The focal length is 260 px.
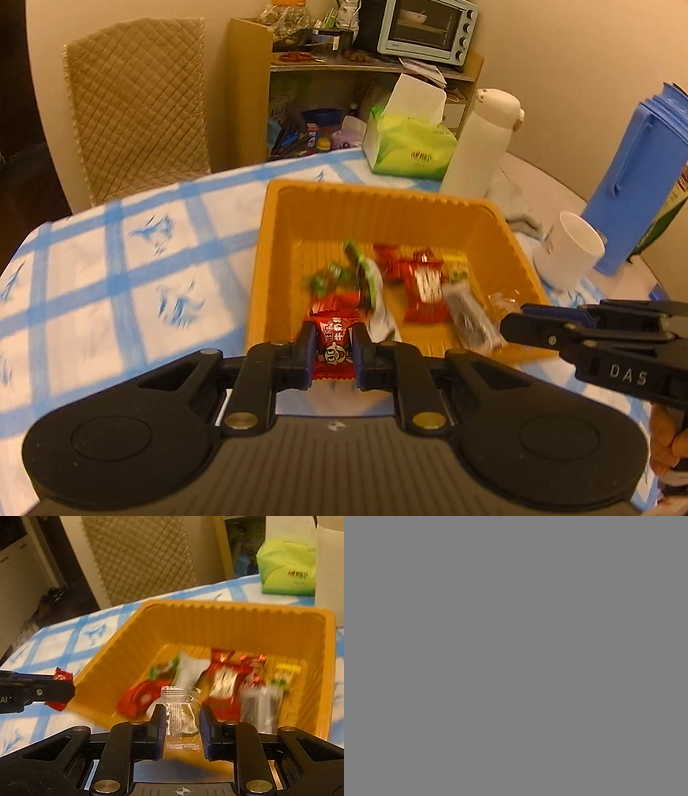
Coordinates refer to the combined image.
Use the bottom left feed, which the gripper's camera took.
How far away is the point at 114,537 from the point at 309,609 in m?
0.95

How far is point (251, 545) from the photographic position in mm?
1123

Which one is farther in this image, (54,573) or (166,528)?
(54,573)

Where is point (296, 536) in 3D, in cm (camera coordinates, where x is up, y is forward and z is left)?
(20.2, 36.8, -20.8)

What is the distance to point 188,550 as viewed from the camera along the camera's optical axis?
103.0cm

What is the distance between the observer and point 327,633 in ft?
0.78

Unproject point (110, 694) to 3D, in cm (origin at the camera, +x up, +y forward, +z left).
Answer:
(-5.0, 32.7, 8.0)

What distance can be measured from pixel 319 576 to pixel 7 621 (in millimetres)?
2579

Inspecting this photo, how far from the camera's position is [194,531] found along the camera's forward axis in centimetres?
116.7

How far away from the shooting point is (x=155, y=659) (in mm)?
388

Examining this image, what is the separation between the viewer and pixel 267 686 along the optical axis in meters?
0.28

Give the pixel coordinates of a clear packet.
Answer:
(181,714)

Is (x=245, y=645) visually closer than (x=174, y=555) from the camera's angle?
Yes

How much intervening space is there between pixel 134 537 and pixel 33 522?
2352 millimetres

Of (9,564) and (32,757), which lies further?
(9,564)

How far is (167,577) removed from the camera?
3.629ft

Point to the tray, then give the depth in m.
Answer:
(253, 617), 0.312 m

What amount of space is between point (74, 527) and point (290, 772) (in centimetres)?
140.7

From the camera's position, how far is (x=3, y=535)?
225.1cm
